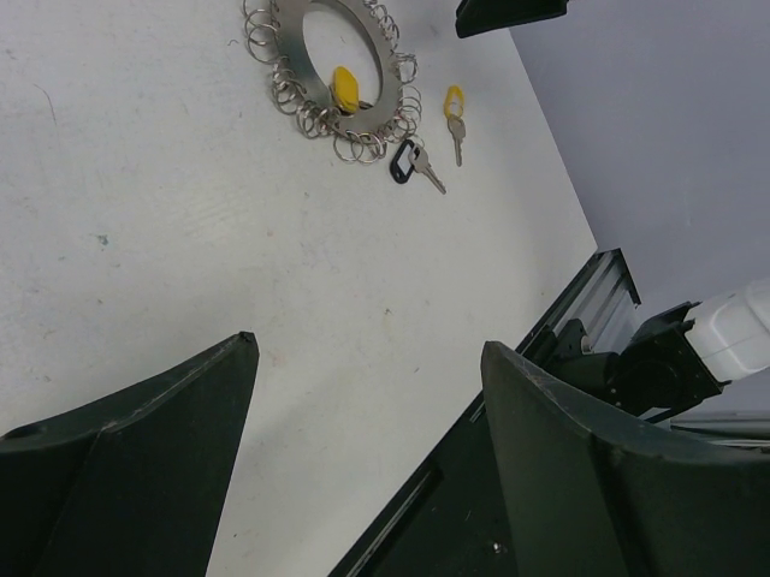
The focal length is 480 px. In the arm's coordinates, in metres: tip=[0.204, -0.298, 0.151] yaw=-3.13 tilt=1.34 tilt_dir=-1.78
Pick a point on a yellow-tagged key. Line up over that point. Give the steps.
Yellow-tagged key: at (343, 84)
Where the gripper would land: (192, 392)
Error right in the image ~ 0.070 m
Error up in the image ~ 0.238 m
Image right, in the arm's axes = (cos(yaw), sin(yaw)) = (cos(-3.13), sin(-3.13)) = (-1.000, -0.012)
Image up, in the arm's axes = (-sin(yaw), cos(yaw)) = (0.012, -1.000)
Move = error right * image right + error up * image up = 0.070 * (-1.000, -0.012) + 0.238 * (0.012, -1.000) = (-0.067, -0.239) m
New position = tip + move = (0.204, -0.298) + (-0.067, -0.239) = (0.137, -0.537) m
Distance to move = sqrt((-0.067)**2 + (-0.239)**2) = 0.248 m
Already lined up (within 0.02 m)? 0.248 >= 0.02, so no
